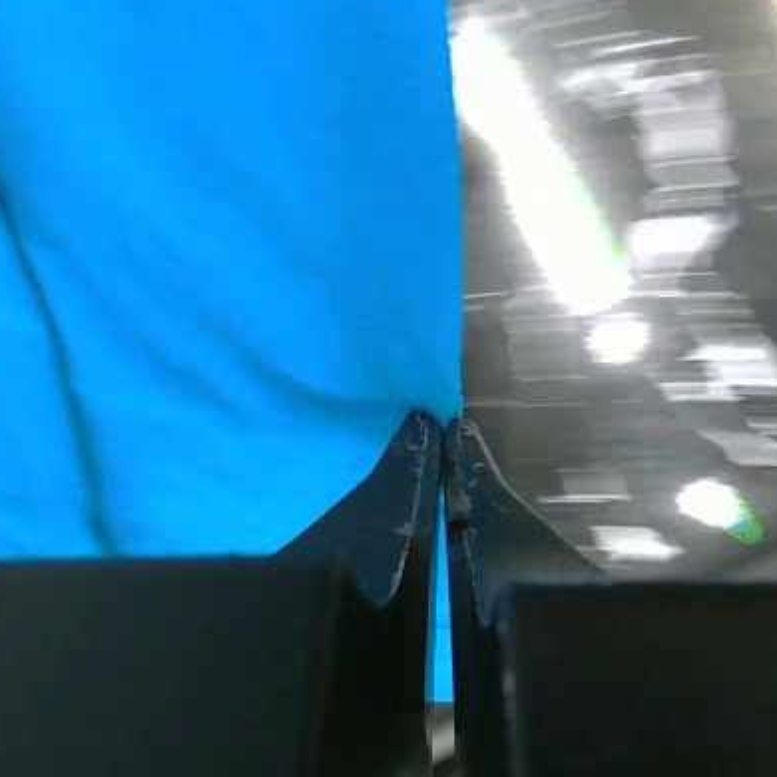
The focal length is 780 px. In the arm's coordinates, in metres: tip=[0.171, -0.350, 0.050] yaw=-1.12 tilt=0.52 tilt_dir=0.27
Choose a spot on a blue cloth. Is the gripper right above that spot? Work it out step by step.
Blue cloth: pixel (140, 192)
Spot straight below the gripper: (433, 381)
Error right in the picture ≈ -0.058 m
Error up in the picture ≈ 0.043 m
Picture right, in the arm's axes = (cos(yaw), sin(yaw)) = (cos(-1.12), sin(-1.12)) = (0.436, -0.900)
Picture up, in the arm's axes = (-sin(yaw), cos(yaw)) = (0.900, 0.436)
Move = error right · picture right + error up · picture up = -0.058 · (0.436, -0.900) + 0.043 · (0.900, 0.436) = (0.013, 0.071) m
Target = tip + move = (0.171, -0.350) + (0.013, 0.071) = (0.184, -0.279) m
Distance to move = √(0.013² + 0.071²) = 0.072 m
Lined up (within 0.02 m)? 0.072 ≥ 0.02, so no
